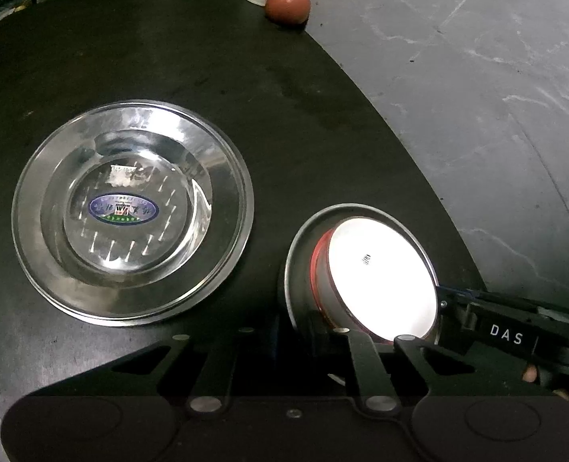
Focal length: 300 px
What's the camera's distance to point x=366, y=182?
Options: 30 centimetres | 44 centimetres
30 centimetres
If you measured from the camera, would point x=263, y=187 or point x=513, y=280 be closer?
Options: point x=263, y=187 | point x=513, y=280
point x=263, y=187
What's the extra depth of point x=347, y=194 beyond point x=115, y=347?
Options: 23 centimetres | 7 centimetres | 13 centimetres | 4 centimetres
13 centimetres
